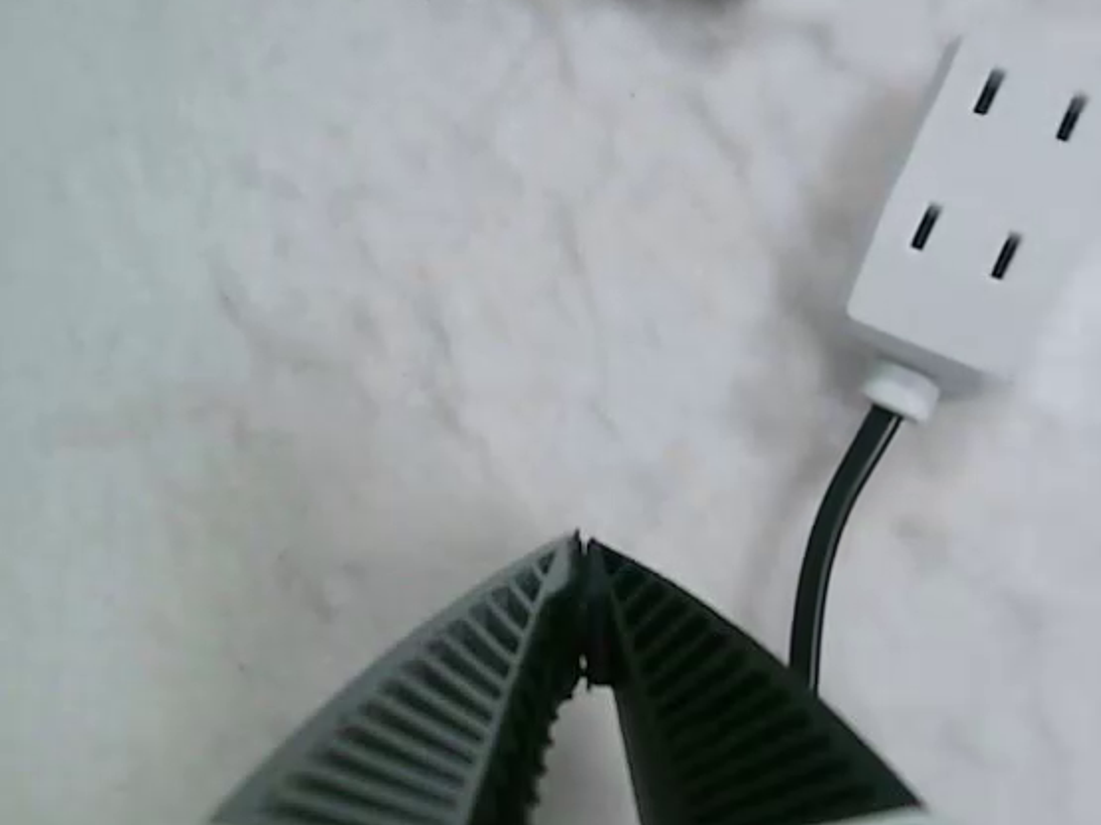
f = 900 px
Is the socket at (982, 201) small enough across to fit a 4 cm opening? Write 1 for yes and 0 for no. 1
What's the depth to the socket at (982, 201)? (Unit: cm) approx. 12.1 cm
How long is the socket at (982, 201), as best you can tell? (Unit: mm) approx. 46 mm
